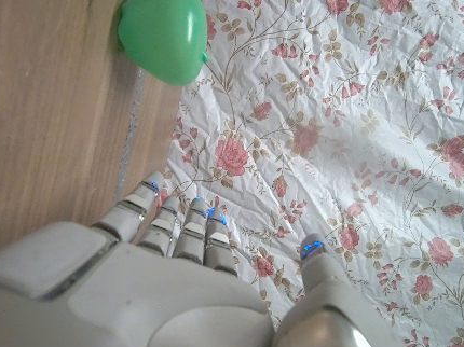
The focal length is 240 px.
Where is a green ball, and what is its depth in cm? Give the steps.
Position in the image: (163, 25)
Edge pixels: (121, 42), (206, 42)
Span in pixels = 206 - 121 = 85 px
Physical span ~ 7.1 cm
Depth = focal length * physical span / span in pixels = 240 * 7.1 / 85 = 20.0 cm
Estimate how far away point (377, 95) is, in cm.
54.6
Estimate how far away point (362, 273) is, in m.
0.564
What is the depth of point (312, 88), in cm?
53.6
